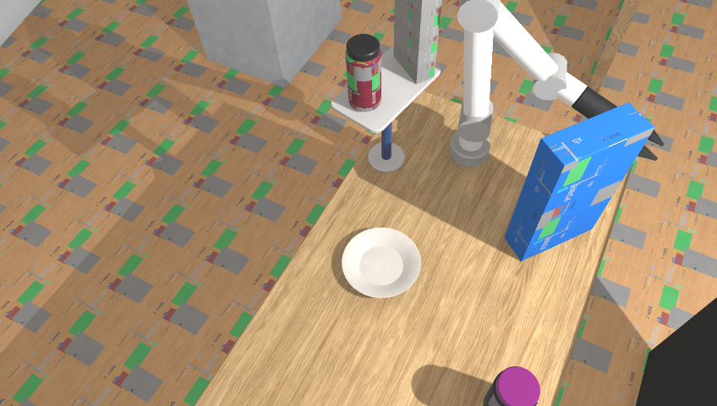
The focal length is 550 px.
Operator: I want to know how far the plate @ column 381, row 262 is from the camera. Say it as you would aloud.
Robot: Four feet
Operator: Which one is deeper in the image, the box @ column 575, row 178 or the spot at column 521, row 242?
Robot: The spot at column 521, row 242
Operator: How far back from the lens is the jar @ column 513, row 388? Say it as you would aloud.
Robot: Three feet
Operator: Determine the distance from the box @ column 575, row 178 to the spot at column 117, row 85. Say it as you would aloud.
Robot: Seven feet
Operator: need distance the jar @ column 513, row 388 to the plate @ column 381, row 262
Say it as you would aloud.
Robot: One foot
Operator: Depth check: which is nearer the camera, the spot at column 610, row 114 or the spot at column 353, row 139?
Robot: The spot at column 610, row 114
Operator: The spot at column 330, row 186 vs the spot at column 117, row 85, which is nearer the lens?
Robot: The spot at column 330, row 186
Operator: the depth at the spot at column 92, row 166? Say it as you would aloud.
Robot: Seven feet
